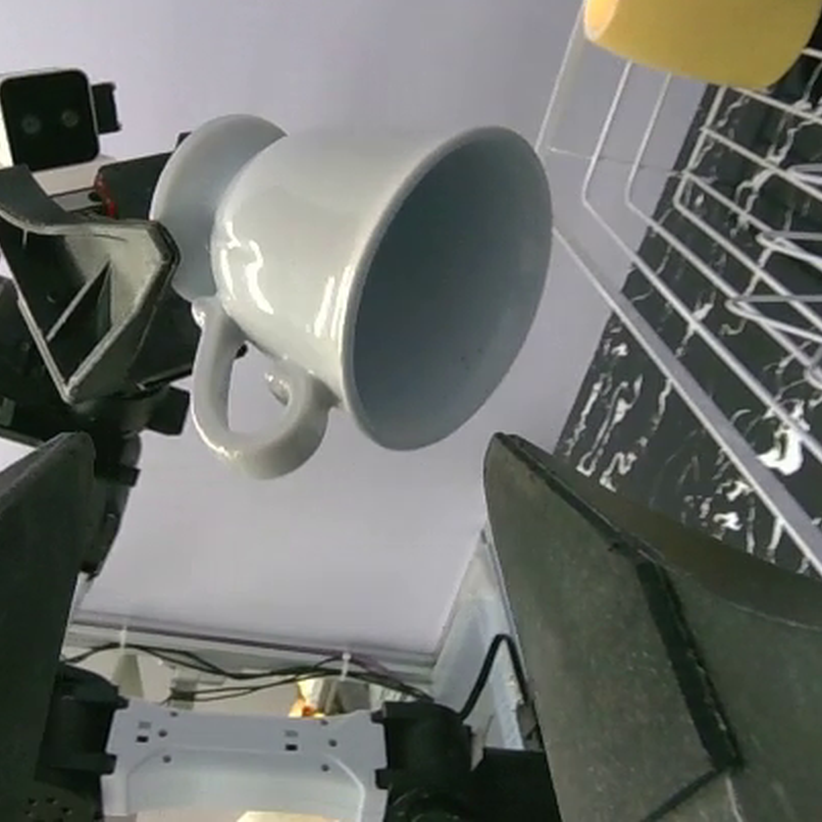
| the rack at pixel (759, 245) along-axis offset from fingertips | 26.5cm |
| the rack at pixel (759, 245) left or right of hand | Right |
